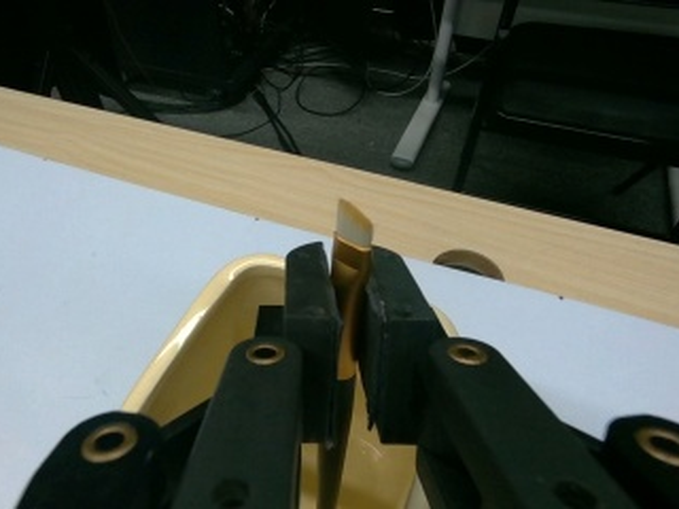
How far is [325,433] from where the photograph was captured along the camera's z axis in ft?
0.260

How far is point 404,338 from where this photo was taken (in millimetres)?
77

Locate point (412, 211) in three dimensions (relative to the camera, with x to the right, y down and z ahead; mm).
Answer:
(56, -34, 364)

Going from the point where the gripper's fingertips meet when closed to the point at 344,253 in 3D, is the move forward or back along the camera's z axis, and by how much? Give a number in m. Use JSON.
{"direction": "back", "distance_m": 0.019}

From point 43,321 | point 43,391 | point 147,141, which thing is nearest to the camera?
point 43,391

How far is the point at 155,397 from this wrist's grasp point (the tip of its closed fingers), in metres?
0.062

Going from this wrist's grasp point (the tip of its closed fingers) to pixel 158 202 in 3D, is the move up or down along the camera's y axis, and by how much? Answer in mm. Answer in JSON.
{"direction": "up", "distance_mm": 45}

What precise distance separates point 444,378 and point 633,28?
1.417 m

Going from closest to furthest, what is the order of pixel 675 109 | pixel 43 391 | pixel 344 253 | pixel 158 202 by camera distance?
pixel 344 253 → pixel 43 391 → pixel 158 202 → pixel 675 109

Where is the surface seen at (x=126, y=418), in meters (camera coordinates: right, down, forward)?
(-0.028, 0.022, 0.058)

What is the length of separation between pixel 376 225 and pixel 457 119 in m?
1.378

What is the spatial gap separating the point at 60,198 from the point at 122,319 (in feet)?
0.444

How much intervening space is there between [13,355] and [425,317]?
10.43 inches

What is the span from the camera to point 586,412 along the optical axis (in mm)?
238

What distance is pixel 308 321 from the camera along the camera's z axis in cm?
7.5

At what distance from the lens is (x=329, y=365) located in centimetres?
7.7

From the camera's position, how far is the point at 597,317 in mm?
275

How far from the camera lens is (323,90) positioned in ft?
5.655

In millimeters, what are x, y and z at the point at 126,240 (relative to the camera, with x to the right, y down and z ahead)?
(-147, -9, 306)

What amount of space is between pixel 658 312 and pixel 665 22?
3.992ft

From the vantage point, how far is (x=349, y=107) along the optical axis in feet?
5.404

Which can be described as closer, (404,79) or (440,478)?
(440,478)

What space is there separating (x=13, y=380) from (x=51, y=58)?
1367mm

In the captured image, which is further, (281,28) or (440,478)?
(281,28)

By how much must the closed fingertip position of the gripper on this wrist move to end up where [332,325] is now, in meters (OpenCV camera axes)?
(0.000, 0.005, -0.037)

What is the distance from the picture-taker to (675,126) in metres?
0.811
